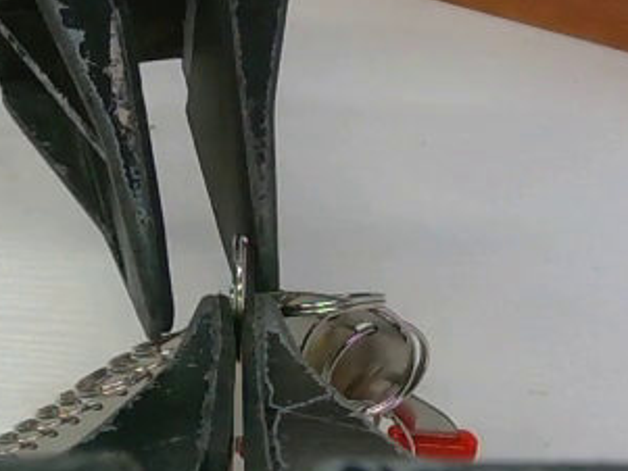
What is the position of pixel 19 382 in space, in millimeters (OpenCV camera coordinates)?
(-103, 51, 278)

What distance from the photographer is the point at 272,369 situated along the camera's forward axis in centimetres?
10.5

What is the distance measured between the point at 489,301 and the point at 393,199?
0.062 metres

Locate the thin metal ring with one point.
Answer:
[243, 263]

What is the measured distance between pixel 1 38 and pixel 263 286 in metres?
0.084

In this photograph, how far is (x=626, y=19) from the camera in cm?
44.7

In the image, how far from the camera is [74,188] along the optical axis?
0.597 ft

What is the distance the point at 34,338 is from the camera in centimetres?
28.9

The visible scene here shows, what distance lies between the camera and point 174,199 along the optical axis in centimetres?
34.2

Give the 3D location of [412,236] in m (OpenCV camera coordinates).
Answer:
(0.041, 0.000, 0.350)

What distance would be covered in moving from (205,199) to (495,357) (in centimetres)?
13.4

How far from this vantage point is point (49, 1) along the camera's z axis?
5.52 inches

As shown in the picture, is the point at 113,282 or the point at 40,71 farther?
the point at 113,282

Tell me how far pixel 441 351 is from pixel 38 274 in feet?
0.515

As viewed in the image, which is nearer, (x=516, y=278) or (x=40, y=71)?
(x=40, y=71)

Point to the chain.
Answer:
(76, 392)

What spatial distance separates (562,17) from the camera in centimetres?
45.5

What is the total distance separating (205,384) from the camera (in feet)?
0.326

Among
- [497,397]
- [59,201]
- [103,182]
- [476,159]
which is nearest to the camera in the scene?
[103,182]
